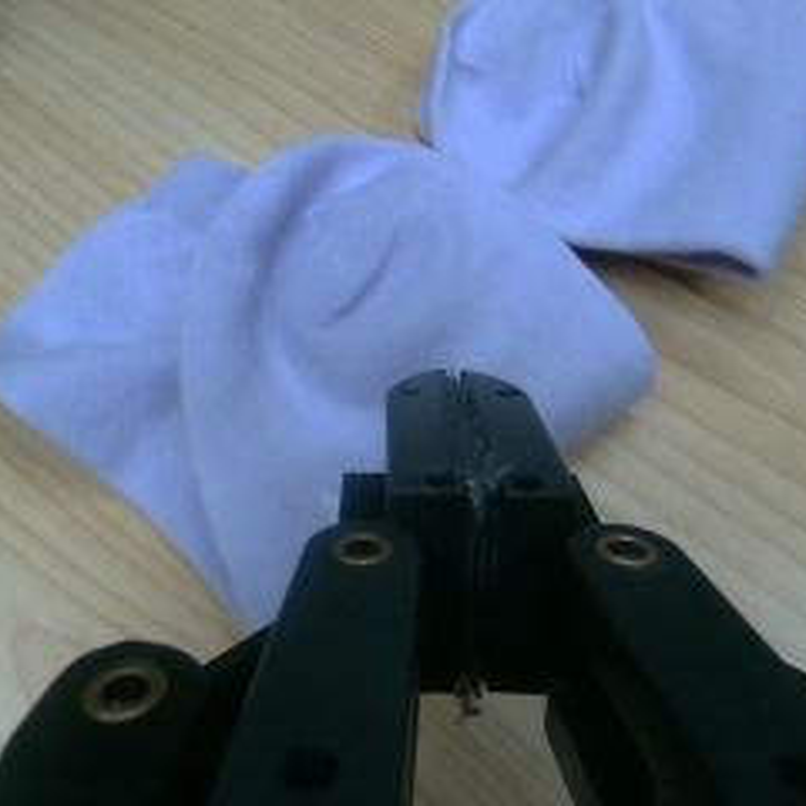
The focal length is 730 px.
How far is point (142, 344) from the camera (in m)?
0.138
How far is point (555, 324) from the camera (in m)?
0.120
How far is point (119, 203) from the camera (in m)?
0.166
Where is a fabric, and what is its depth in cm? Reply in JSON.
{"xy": [203, 347], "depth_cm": 11.4}
